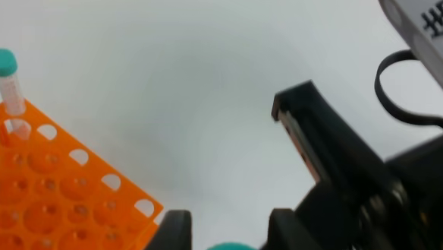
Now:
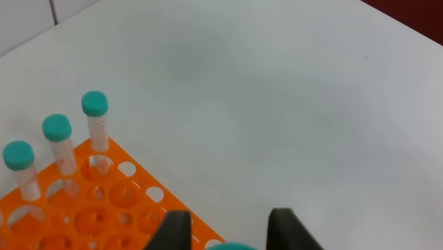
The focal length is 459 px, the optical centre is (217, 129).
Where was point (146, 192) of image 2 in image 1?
[70, 155]
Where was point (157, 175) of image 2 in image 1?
[84, 138]
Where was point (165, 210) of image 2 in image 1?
[92, 173]
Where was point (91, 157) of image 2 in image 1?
[7, 122]
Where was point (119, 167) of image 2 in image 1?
[38, 131]
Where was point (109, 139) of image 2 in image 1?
[25, 101]
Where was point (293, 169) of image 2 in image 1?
[226, 123]
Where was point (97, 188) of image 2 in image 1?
[18, 155]
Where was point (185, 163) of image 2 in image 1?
[114, 124]
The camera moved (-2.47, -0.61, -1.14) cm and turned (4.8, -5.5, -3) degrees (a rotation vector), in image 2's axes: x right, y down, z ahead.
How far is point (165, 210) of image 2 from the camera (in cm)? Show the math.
In image 1: (92, 173)
Lens distortion: small
With the camera's turn undone = (92, 173) rotated by (-4.8, 5.5, 3) degrees = (134, 205)
Disparity in x = 134 - 165 = -31 px
Pixels from centre = 134 - 217 = -83 px
Depth = (focal length * move right - pixels from centre * move ahead) / disparity = (459 * (-2.47) - (-83) * (-1.14)) / (-31) = (-1133.73 - 94.62) / (-31) = -1228.35 / (-31) = 39.6 cm
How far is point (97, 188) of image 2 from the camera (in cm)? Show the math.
In image 1: (18, 155)
Lens distortion: small
With the camera's turn undone = (18, 155) rotated by (-4.8, 5.5, 3) degrees = (65, 183)
Disparity in x = 65 - 97 = -32 px
Pixels from centre = 65 - 217 = -152 px
Depth = (focal length * move right - pixels from centre * move ahead) / disparity = (459 * (-2.47) - (-152) * (-1.14)) / (-32) = (-1133.73 - 173.28) / (-32) = -1307.01 / (-32) = 40.8 cm
